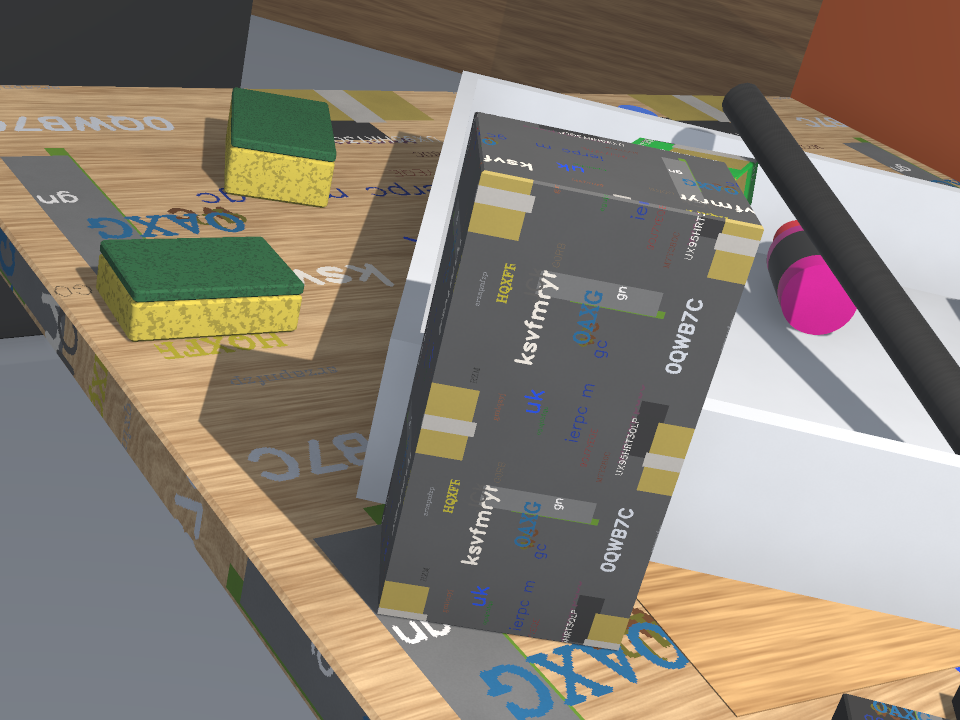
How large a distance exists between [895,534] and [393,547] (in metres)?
0.21

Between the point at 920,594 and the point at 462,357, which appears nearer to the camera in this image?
the point at 462,357

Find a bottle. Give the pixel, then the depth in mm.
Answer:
(806, 283), 782 mm

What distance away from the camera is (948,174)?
3.989 feet

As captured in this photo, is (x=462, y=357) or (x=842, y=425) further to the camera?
(x=842, y=425)

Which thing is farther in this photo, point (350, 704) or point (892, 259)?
point (892, 259)

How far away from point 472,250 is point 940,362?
322mm

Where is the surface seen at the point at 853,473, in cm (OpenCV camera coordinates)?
(14.8, 4.5, 52.7)

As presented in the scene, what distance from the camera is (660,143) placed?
808 mm

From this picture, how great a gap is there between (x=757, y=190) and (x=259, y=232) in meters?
0.34

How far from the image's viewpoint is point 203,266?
640mm

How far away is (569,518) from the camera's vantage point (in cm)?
46.7

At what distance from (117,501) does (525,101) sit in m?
1.16

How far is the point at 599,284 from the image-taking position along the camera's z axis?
1.392ft

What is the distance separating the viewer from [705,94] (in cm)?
398.6

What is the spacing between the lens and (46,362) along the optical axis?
2.11 meters

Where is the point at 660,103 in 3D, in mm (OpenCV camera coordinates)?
(162, -231, 1199)

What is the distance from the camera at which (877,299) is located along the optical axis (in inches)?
26.73

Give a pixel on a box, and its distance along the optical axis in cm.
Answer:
[559,380], 44.0 cm
